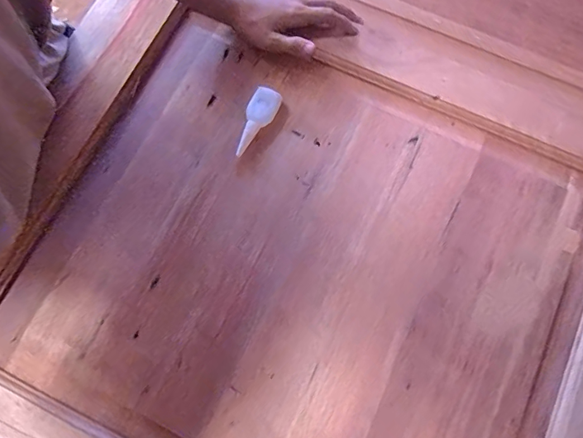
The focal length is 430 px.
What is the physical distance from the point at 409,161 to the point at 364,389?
0.27 m

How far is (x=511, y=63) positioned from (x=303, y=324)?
43.0 cm

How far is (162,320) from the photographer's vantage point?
47.5 centimetres

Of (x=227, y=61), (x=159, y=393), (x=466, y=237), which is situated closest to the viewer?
(x=159, y=393)

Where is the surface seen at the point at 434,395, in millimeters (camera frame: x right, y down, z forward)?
(151, 186, 457)

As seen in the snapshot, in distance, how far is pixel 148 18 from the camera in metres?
0.57

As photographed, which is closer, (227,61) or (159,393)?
(159,393)

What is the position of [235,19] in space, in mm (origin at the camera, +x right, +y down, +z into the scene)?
(-70, -247, 536)

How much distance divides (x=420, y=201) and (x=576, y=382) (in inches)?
9.96

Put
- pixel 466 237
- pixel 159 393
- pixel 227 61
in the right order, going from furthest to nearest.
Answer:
pixel 227 61 > pixel 466 237 > pixel 159 393

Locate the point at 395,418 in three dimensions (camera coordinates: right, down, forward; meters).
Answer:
(0.108, 0.208, 0.451)

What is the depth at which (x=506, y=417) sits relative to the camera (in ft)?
1.49

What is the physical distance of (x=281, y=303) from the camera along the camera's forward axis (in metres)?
0.48

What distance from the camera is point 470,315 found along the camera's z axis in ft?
1.58

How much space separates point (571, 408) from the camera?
0.46 meters

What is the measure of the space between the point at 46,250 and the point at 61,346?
0.11m

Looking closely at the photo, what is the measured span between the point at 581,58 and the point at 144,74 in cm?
56.7

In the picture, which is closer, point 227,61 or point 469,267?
point 469,267

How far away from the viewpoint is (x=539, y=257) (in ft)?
1.61

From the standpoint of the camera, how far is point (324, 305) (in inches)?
18.97

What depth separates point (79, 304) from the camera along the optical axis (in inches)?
18.91

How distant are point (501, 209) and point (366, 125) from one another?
18.9 cm
